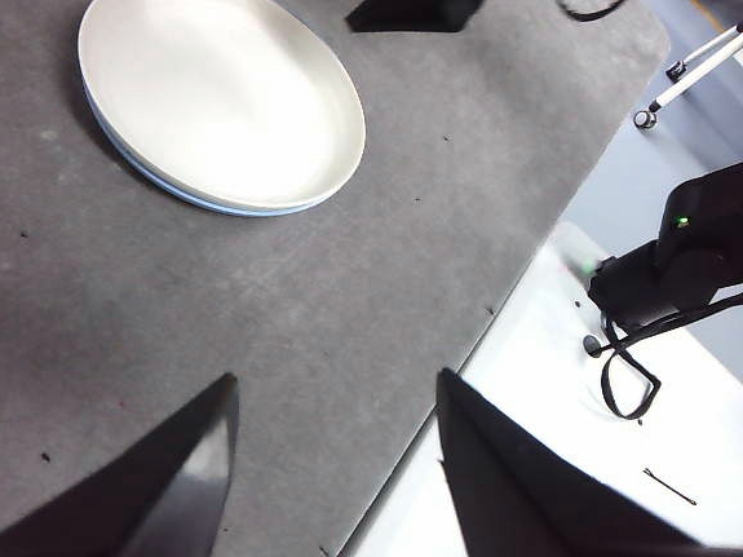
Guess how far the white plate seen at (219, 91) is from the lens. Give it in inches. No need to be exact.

Maybe 17 inches.

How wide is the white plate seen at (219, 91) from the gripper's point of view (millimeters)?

Close to 204 millimeters.

